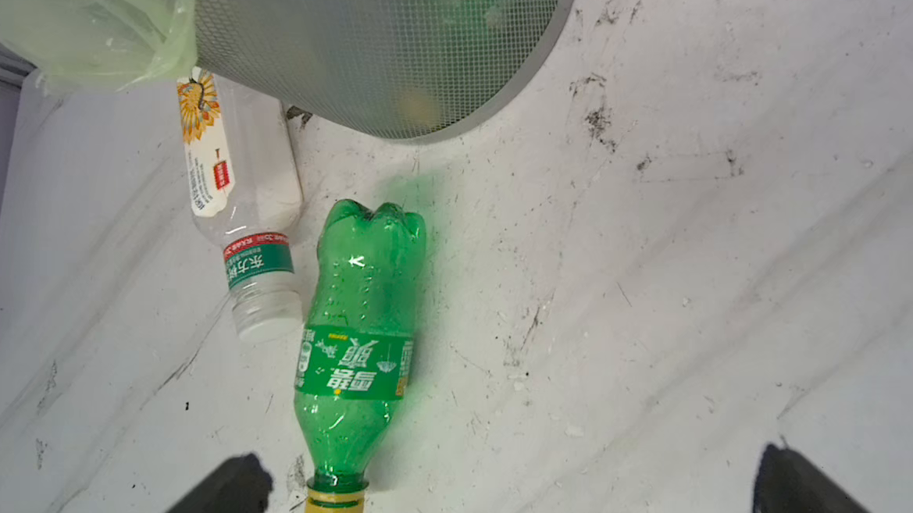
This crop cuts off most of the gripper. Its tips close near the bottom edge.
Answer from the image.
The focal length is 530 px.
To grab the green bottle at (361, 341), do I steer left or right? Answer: left
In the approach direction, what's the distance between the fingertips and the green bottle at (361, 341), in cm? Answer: approx. 14.9 cm
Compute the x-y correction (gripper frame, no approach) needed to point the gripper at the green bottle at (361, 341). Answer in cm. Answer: left: 7.7 cm and down: 10.4 cm
